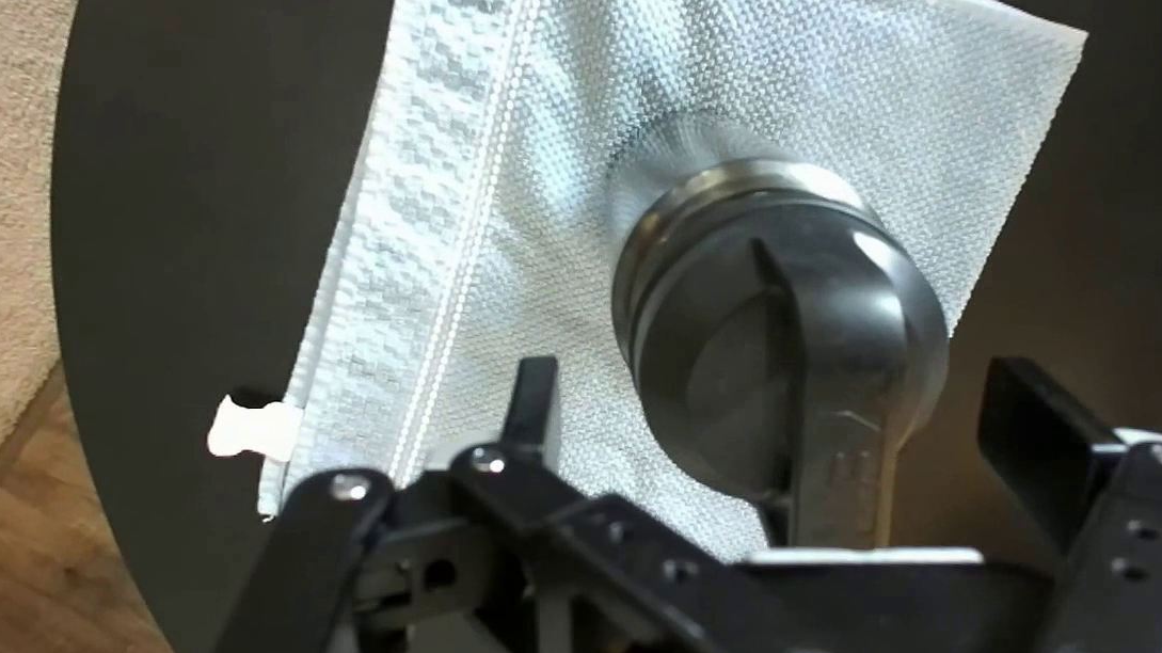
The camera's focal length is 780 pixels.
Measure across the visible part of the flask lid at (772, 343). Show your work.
Real size ≈ 8.9 cm
Edges: (718, 491), (834, 176)
Size in pixels = √((834 − 718)² + (491 − 176)²) = 336 px
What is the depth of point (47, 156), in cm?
114.8
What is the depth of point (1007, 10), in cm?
38.2
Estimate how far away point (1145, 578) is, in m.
0.084
